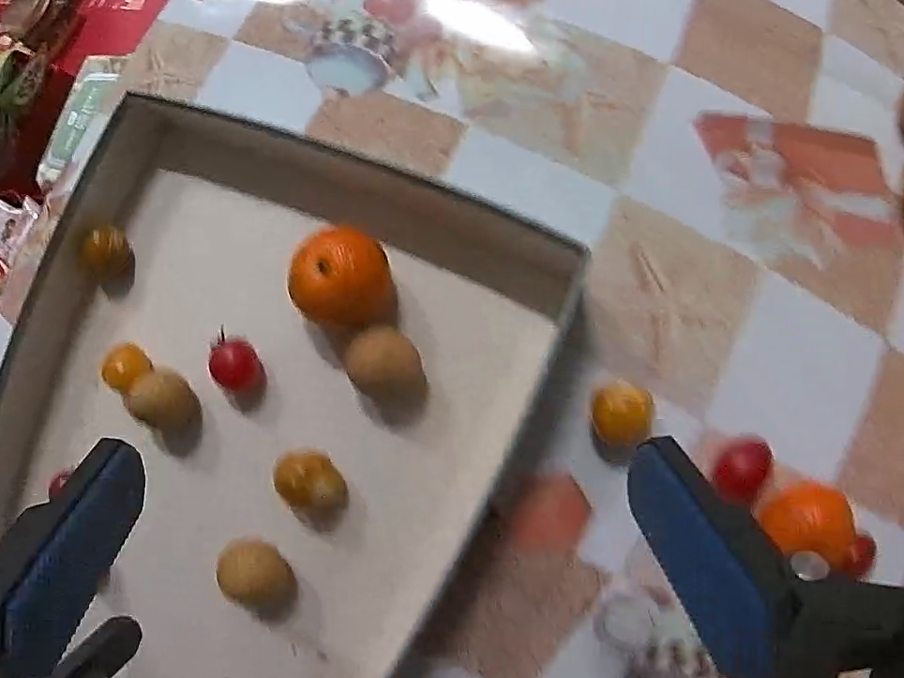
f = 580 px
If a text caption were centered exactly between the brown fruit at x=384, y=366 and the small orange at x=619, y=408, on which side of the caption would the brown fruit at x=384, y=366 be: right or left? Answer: left
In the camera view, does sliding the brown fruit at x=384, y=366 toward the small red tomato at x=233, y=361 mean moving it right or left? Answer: left
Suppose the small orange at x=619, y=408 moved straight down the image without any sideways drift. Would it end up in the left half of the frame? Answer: no
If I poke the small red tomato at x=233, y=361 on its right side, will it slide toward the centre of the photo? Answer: no
